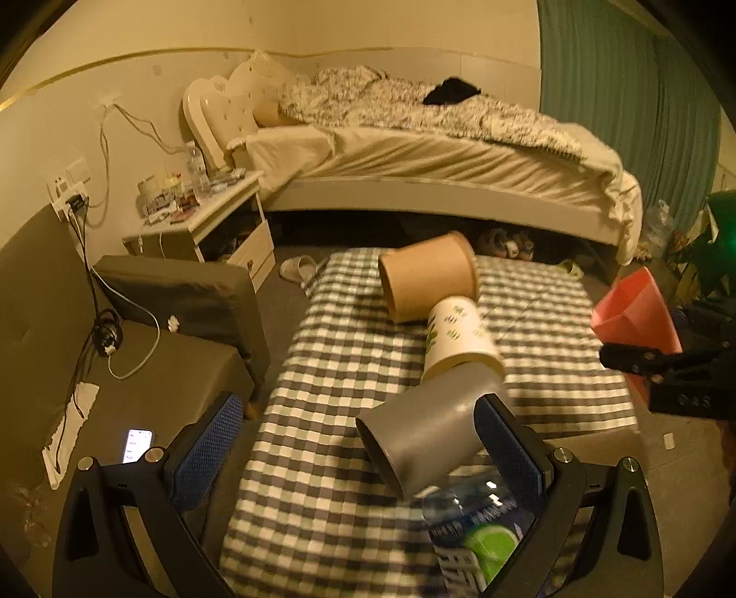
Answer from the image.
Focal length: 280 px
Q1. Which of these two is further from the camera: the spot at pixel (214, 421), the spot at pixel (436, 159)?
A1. The spot at pixel (436, 159)

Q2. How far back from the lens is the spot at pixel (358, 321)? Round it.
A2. About 31 cm

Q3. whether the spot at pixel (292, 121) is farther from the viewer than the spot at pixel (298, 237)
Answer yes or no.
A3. No

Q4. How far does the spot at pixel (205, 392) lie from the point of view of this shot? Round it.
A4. About 49 cm

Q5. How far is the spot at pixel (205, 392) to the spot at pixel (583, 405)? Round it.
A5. About 61 cm

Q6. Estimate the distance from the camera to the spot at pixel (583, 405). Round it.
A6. About 21 cm

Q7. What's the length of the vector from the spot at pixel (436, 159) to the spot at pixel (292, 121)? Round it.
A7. About 74 cm

